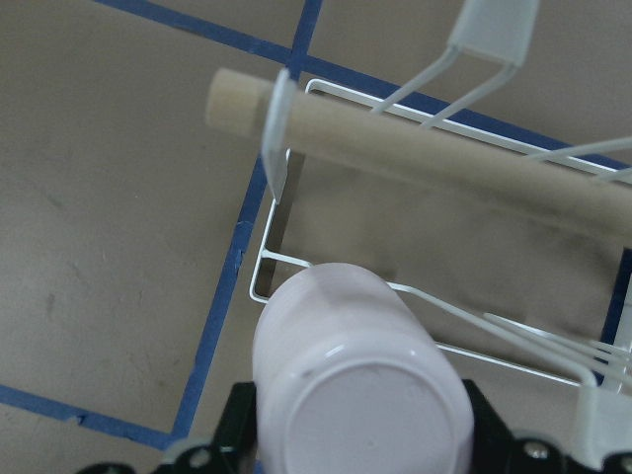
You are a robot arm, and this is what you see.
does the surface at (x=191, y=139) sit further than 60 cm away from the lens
no
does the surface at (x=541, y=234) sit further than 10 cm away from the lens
yes
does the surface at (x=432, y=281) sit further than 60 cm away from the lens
no
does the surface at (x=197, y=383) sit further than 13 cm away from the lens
yes
